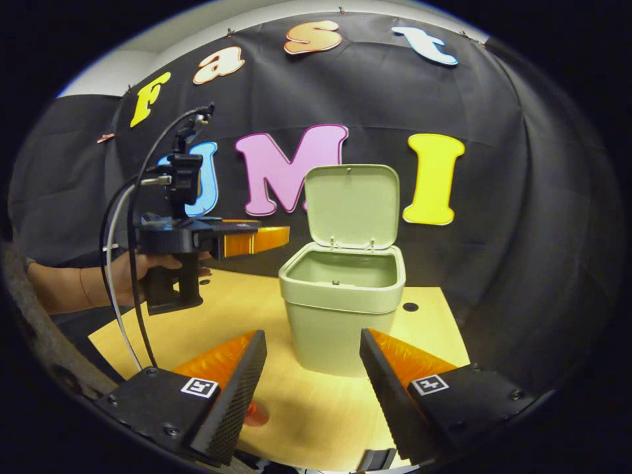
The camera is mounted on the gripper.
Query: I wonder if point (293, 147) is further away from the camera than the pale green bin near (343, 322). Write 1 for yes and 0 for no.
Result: 1
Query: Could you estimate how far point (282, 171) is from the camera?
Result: 57.0 cm
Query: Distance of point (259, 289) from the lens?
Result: 71.0 cm
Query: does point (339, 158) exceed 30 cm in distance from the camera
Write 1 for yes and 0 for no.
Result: 1
